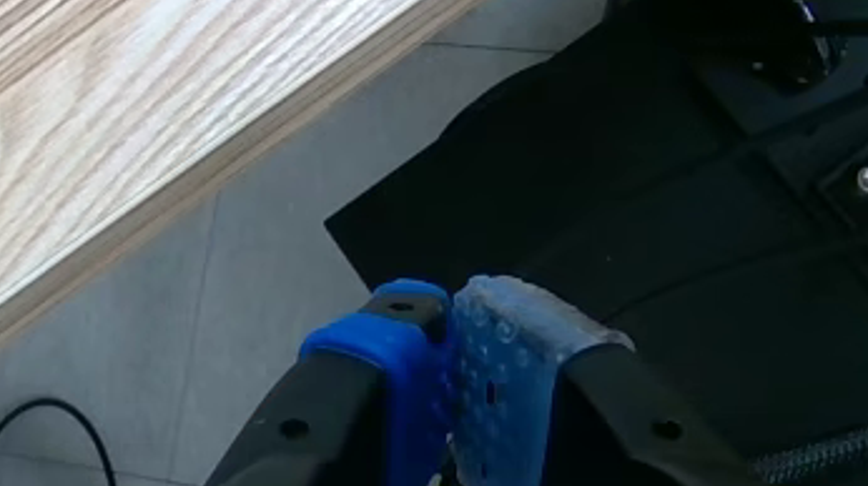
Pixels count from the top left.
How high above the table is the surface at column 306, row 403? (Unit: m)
About 0.078 m.
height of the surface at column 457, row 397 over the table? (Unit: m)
About 0.048 m.
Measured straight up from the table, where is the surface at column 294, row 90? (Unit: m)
About 0.000 m.
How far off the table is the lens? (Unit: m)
About 0.169 m.
